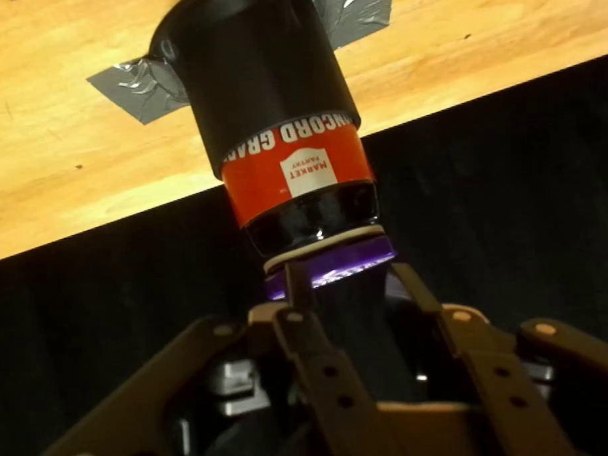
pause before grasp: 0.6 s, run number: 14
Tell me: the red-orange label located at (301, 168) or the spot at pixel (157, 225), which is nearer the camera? red-orange label located at (301, 168)
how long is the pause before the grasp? the pause before the grasp is 0.6 s.
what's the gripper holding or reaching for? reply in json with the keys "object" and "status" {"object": "purple lid of a jar", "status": "fingers at the lid, can't tell if they're touching it"}
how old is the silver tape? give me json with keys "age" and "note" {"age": null, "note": "can't tell how old the tape is from a photo"}
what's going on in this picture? a robot gripper is at the purple lid of a dark jar with a red-orange label, which sits in a black holder taped to a wooden surface.
